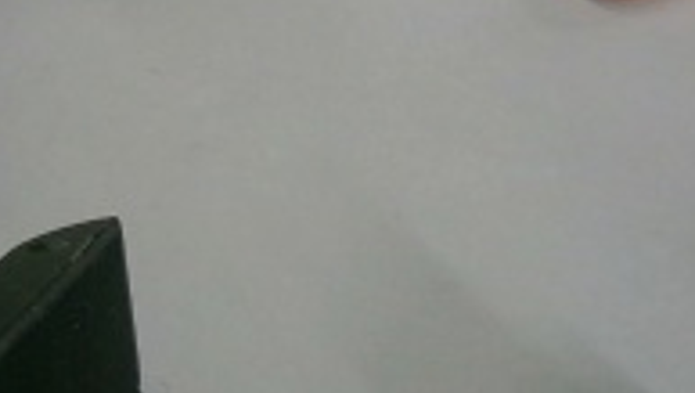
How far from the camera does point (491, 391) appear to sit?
136mm

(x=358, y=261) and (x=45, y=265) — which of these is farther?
(x=358, y=261)

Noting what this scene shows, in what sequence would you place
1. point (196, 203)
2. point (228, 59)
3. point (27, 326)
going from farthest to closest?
point (228, 59)
point (196, 203)
point (27, 326)

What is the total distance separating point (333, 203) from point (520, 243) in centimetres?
4.2

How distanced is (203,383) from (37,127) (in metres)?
0.10

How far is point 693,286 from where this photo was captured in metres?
0.14

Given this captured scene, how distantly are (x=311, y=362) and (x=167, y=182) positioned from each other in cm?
6.4

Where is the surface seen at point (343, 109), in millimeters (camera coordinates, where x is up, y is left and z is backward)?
(20, 1, -186)

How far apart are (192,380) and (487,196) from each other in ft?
0.23

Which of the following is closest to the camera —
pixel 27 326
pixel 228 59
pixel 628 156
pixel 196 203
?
pixel 27 326

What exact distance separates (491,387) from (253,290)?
0.181 ft

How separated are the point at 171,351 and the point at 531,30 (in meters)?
0.11

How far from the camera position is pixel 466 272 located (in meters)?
0.15

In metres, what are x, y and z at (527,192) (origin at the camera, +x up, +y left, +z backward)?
(0.001, -0.036, -0.158)

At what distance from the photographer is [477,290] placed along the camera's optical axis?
0.15m

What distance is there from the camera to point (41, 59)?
9.21 inches

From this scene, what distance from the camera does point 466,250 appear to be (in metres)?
0.15

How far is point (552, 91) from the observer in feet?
0.56

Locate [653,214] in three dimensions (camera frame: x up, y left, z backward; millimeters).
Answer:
(-4, -58, -146)

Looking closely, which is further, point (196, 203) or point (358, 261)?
point (196, 203)

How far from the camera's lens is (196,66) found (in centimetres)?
21.1

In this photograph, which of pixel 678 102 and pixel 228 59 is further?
pixel 228 59

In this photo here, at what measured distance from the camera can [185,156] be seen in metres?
0.19
